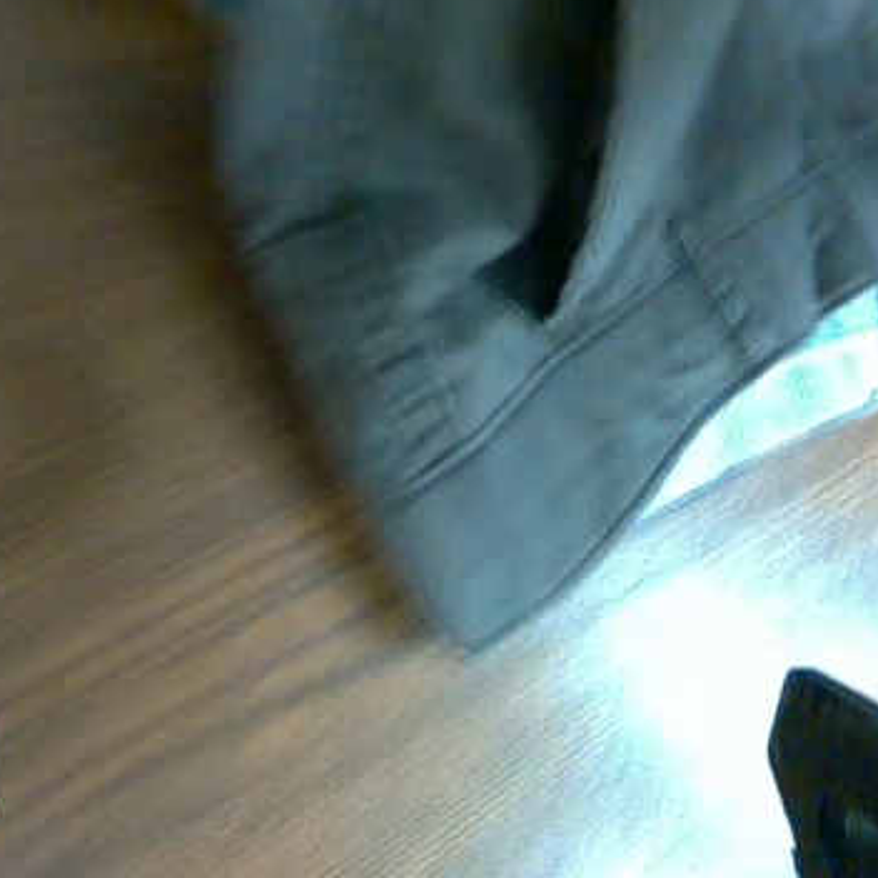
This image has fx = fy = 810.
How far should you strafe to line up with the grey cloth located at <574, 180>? Lining my fingers up with the grey cloth located at <574, 180> takes a sideways move of 4.7cm to the right.
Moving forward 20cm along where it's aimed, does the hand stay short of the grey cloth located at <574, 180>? Nope.
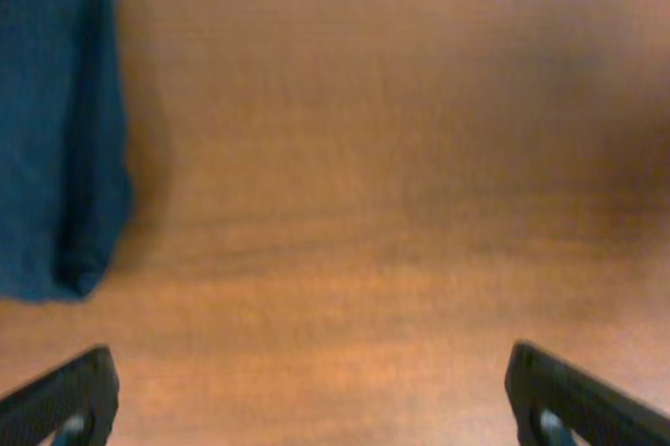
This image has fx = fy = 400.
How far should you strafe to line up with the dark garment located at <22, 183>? Lining my fingers up with the dark garment takes a sideways move of 16.0cm to the left.
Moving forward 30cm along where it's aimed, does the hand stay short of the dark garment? Nope.
